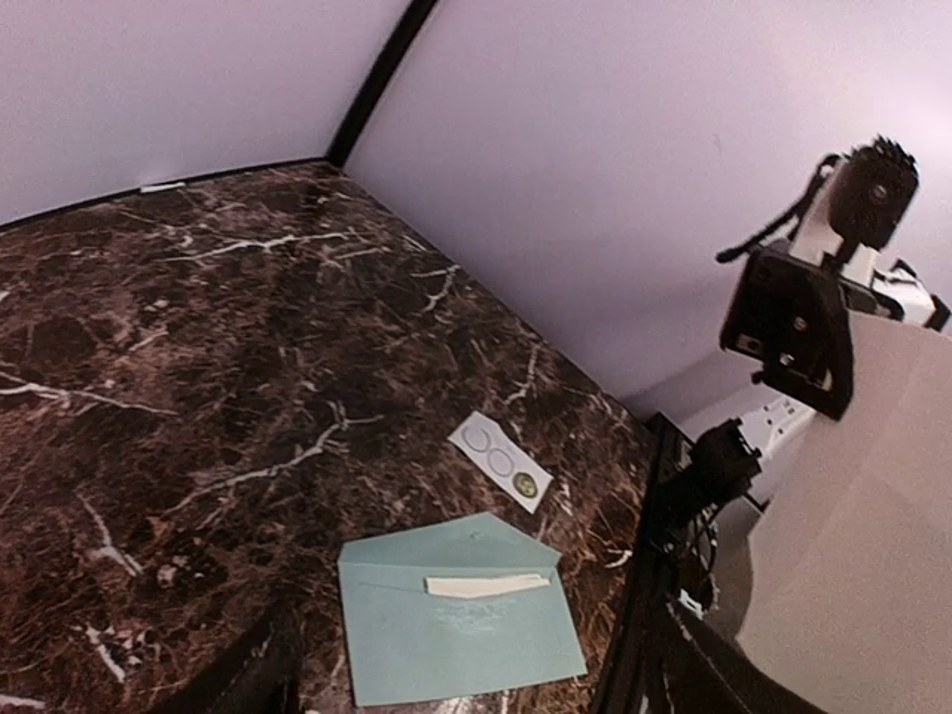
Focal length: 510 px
1. Is the gripper's fingertip position past the small yellow-green round sticker after moving 300 mm forward?
No
2. If the robot picked up the small yellow-green round sticker and carried it to the envelope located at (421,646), would that object end up farther from the camera or closer to it than where it started?
closer
3. is the gripper left of the small yellow-green round sticker?
Yes
